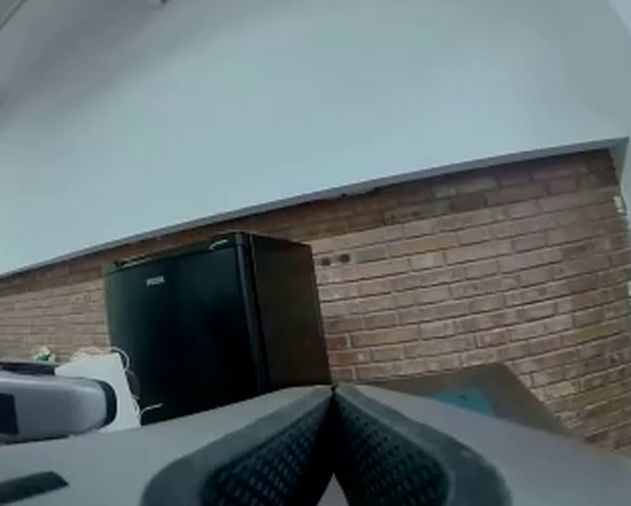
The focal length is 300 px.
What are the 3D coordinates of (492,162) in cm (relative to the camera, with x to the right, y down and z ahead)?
(57.2, -29.0, 86.2)

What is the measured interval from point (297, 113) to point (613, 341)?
139.8 cm

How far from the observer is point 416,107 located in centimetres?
90.6

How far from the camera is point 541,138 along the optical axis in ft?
2.55

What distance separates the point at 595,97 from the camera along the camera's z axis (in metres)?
0.71

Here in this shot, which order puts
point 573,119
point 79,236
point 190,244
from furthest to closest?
point 79,236 > point 573,119 > point 190,244

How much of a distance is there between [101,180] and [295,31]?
3.768 ft

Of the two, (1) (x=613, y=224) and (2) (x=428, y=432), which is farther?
(1) (x=613, y=224)

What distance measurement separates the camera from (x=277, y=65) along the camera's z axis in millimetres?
1078

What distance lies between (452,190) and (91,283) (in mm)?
1784

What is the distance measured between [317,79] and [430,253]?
2.462 ft

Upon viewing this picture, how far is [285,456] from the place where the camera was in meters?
0.08

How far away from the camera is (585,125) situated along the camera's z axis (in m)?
0.73

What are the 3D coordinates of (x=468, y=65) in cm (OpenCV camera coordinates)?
(52.1, -64.4, 85.9)

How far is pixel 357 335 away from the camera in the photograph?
3.428ft

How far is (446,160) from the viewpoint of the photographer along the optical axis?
86.8cm

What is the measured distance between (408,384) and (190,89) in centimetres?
145.2

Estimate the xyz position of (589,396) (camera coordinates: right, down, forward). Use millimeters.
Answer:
(937, 520, 776)

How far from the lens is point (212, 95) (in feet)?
3.81

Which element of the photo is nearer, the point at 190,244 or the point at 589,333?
the point at 190,244

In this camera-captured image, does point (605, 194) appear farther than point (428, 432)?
Yes

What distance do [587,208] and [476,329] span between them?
0.59m

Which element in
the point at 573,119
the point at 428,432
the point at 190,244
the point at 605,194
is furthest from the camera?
the point at 605,194
